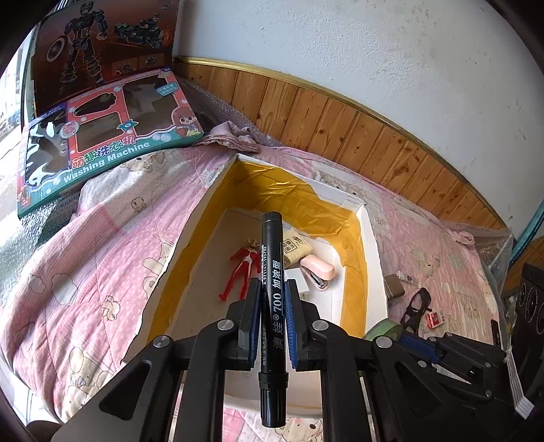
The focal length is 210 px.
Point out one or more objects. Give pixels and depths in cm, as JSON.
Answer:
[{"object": "black marker", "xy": [272, 258], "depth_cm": 12.4}, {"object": "tissue pack", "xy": [296, 246], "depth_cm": 34.2}, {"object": "pink stapler", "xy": [318, 270], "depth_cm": 31.5}, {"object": "white box", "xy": [201, 221], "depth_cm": 24.8}]

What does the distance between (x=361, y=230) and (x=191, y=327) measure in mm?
282

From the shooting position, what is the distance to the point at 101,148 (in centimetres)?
30.2

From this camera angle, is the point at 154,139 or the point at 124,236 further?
the point at 154,139

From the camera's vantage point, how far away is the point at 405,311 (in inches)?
13.35

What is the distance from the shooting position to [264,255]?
0.127 meters

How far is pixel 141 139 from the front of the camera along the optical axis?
354mm

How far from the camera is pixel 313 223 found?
0.376 m

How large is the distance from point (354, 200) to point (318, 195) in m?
0.062

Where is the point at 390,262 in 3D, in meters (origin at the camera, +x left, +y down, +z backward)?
(-0.275, 0.073, -0.425)

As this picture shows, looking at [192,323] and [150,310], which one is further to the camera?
[192,323]

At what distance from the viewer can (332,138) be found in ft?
1.900

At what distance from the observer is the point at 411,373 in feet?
0.151

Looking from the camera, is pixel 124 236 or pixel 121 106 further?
pixel 121 106

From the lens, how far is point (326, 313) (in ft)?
0.994

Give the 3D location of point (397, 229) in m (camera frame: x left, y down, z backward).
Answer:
(-0.362, -0.005, -0.528)

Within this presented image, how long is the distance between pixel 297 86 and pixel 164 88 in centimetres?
36.7

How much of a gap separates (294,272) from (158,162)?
1.117 feet
